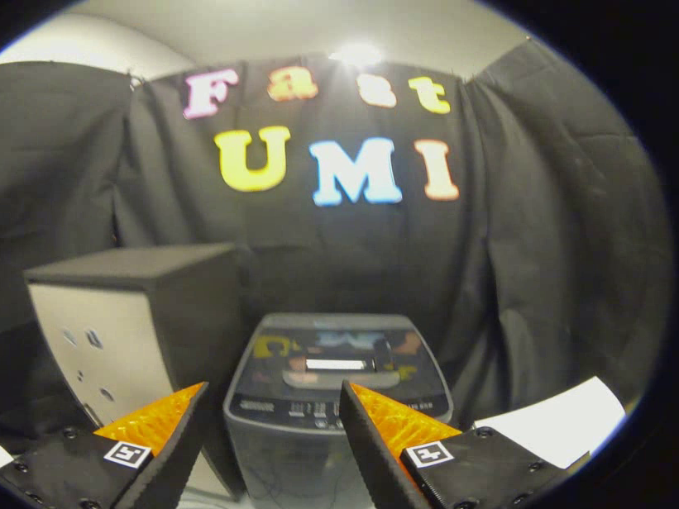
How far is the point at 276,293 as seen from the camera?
1.09m

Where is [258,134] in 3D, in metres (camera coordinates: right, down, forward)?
(-0.321, -0.617, 1.045)

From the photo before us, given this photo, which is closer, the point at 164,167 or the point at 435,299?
the point at 164,167

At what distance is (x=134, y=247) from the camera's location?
86.8 centimetres

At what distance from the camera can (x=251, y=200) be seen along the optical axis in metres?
1.06

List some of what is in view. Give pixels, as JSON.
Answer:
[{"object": "black-topped pale box", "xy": [135, 330]}]

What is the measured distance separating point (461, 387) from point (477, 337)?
0.953 ft

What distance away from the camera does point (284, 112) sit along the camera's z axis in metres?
1.05

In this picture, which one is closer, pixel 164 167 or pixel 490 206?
pixel 164 167

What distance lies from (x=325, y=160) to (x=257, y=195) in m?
0.33

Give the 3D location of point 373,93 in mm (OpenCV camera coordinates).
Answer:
(207, -867, 1057)

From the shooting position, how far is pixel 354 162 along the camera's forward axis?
1.07 metres

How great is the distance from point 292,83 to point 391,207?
823 millimetres

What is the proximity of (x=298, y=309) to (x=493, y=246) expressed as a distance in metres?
0.92

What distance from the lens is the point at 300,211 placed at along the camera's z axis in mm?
1089

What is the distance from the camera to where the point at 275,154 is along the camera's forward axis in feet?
3.49

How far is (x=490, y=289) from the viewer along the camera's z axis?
3.598ft

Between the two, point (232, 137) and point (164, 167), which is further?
point (232, 137)
